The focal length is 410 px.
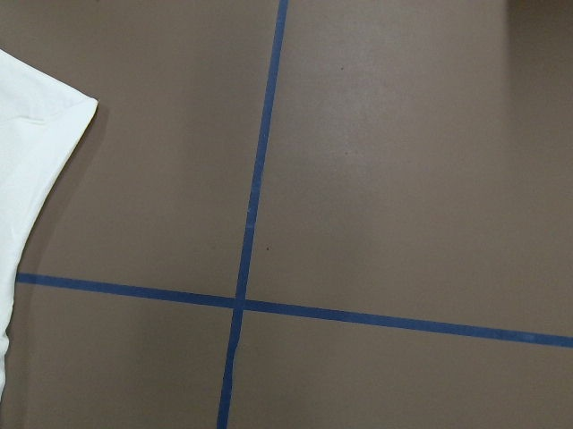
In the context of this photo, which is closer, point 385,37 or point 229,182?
point 229,182

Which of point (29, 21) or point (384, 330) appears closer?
point (384, 330)

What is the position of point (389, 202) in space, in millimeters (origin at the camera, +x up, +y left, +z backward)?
(11, -104, -424)

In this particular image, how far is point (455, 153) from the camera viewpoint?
0.433 metres

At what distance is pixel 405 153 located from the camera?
434 millimetres

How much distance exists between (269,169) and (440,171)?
0.178 metres

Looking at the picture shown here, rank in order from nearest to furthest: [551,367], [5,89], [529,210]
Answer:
1. [551,367]
2. [529,210]
3. [5,89]

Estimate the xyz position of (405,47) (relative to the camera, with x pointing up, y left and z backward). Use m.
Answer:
(0.184, -0.130, -0.459)

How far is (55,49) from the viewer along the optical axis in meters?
0.467

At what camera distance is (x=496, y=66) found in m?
0.453

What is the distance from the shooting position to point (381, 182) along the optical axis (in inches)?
16.86

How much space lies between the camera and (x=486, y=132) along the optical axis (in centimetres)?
43.7

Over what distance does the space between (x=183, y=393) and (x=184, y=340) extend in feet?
0.157

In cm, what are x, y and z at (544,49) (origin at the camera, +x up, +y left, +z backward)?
(18.1, -28.4, -45.6)

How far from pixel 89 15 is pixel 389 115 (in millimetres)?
359

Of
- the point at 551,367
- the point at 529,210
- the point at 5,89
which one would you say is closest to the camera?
the point at 551,367

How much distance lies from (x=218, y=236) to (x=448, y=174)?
0.246 m

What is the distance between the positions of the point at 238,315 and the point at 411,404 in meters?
0.181

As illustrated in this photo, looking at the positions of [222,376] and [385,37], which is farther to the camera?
[385,37]

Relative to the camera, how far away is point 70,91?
17.93 inches

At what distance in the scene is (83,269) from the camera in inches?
16.35

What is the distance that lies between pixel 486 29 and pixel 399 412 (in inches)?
16.40

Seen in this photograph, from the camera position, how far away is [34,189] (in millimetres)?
427
